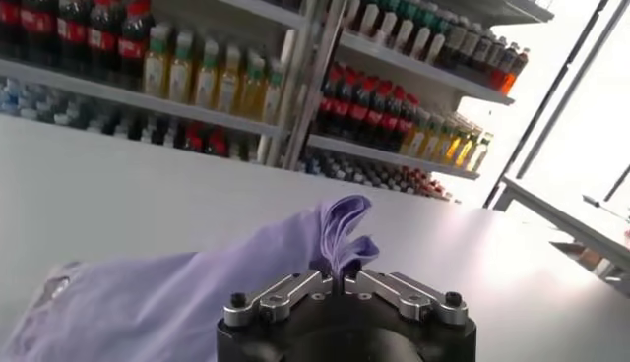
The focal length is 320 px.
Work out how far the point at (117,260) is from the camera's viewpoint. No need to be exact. About 31cm.
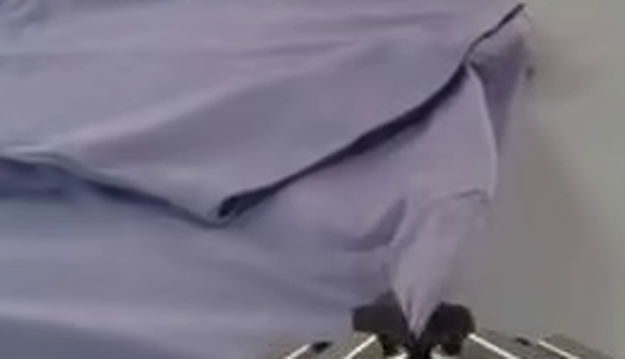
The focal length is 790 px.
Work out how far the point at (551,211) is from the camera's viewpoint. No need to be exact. About 26cm.
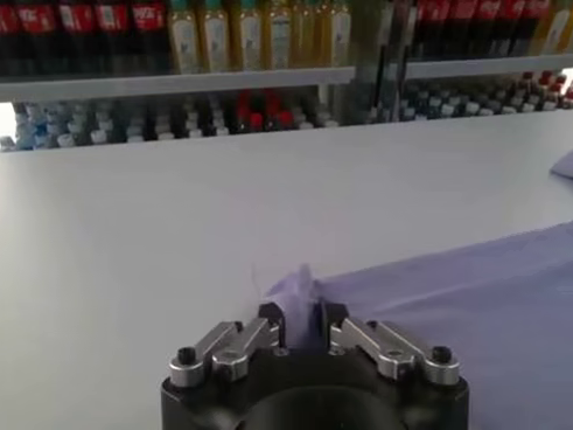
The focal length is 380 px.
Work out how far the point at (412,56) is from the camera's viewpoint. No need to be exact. About 99cm.
